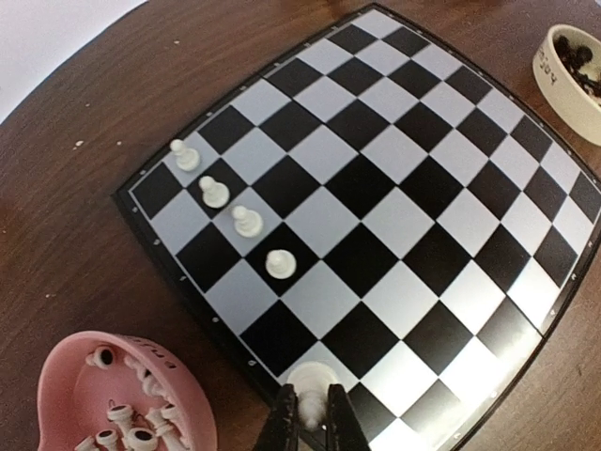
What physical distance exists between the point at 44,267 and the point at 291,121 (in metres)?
0.240

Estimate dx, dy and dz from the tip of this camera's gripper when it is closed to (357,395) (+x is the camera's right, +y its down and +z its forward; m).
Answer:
(0.025, 0.034, 0.062)

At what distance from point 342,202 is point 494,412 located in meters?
0.159

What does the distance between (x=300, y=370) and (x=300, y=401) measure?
0.044 ft

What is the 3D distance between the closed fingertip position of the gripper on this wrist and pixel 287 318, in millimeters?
77

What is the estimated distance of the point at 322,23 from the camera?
253 mm

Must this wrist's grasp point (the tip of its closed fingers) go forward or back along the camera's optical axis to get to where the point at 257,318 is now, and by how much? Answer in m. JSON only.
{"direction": "forward", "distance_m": 0.077}

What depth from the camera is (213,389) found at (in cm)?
17.5

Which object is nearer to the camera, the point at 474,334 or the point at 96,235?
the point at 474,334

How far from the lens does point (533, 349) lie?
15.2 centimetres

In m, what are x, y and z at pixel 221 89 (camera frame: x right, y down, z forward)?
(-0.073, -0.120, 0.236)

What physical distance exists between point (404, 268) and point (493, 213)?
7.1cm

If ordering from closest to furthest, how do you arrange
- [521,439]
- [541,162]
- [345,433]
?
1. [345,433]
2. [521,439]
3. [541,162]

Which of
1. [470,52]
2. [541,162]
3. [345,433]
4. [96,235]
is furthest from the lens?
[470,52]

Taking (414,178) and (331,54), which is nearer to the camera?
(414,178)

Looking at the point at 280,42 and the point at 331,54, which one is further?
the point at 280,42

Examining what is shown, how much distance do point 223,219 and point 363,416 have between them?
0.141m

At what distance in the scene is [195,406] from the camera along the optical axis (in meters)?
0.152

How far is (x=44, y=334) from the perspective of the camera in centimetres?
19.0

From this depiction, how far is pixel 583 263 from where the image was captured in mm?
163

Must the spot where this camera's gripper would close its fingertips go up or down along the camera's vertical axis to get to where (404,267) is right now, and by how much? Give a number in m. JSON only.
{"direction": "up", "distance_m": 0.035}

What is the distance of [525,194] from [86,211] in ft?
1.087

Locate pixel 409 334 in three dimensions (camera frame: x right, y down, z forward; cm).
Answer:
(5.5, 5.4, 16.2)

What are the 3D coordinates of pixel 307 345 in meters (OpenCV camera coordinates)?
(-0.001, 0.060, 0.164)

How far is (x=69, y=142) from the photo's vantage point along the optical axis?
24.0cm

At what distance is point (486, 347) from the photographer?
6.15 inches

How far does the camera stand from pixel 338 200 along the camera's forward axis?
0.185 metres
